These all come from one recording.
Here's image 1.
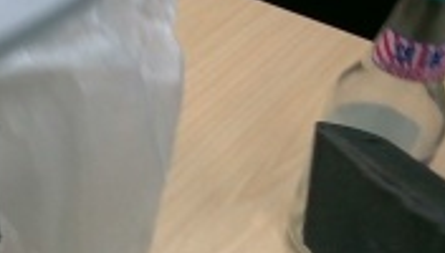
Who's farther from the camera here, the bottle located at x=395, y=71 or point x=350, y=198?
The bottle located at x=395, y=71
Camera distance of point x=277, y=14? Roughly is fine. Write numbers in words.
Six hundred thirty-six millimetres
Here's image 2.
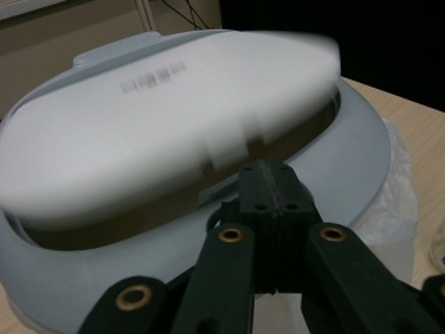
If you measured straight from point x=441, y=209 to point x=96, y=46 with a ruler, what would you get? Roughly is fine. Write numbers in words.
One thousand five hundred eighteen millimetres
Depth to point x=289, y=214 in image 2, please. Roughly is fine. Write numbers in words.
Seventy-eight millimetres
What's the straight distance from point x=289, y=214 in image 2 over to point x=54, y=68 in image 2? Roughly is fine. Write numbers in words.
One thousand six hundred three millimetres
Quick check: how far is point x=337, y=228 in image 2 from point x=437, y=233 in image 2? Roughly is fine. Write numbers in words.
Three hundred thirty millimetres
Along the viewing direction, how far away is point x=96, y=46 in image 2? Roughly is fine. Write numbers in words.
One thousand four hundred forty-nine millimetres
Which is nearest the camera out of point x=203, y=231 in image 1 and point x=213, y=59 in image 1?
Point x=203, y=231 in image 1
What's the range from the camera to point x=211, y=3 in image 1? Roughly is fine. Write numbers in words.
Six hundred thirty-six millimetres
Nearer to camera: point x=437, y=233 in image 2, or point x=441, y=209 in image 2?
Point x=437, y=233 in image 2
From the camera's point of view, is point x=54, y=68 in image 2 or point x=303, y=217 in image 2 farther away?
Point x=54, y=68 in image 2
